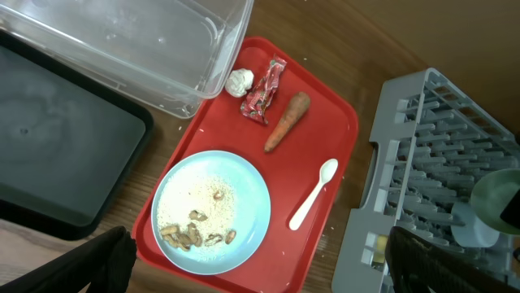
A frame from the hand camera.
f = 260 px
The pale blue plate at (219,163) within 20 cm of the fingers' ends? No
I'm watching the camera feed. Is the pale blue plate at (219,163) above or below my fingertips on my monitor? Above
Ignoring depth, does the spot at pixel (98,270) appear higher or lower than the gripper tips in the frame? Lower
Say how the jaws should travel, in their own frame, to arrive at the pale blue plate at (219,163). Left by 6.5 cm; down by 13.5 cm; forward by 29.4 cm
